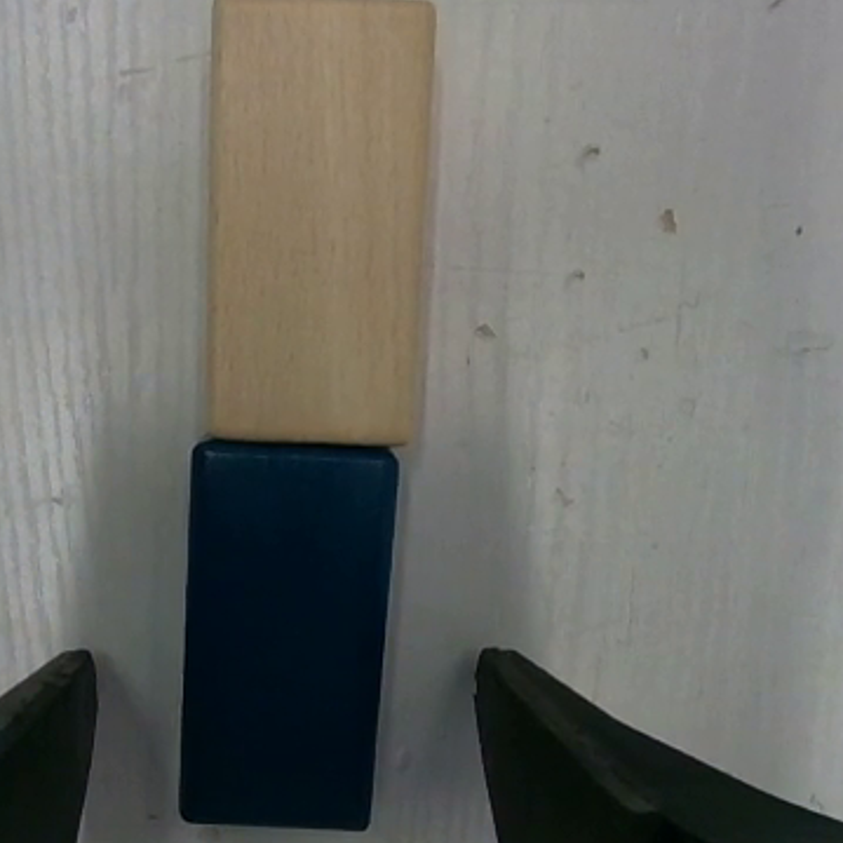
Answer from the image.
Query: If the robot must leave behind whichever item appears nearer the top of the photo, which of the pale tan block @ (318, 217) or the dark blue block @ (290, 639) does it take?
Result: The dark blue block
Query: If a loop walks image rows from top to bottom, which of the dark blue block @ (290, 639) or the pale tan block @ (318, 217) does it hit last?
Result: The dark blue block
